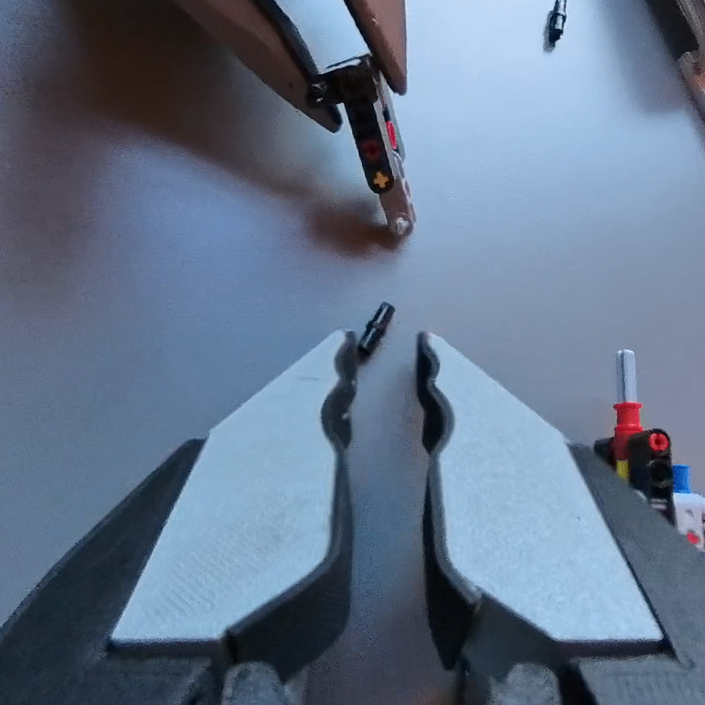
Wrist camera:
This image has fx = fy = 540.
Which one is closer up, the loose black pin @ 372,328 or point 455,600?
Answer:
Point 455,600
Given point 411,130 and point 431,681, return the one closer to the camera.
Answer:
Point 431,681
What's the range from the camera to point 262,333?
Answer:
15.2cm
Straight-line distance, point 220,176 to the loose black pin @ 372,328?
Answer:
6.4cm
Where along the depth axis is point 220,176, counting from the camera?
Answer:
16.5cm
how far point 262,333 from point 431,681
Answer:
10.2cm
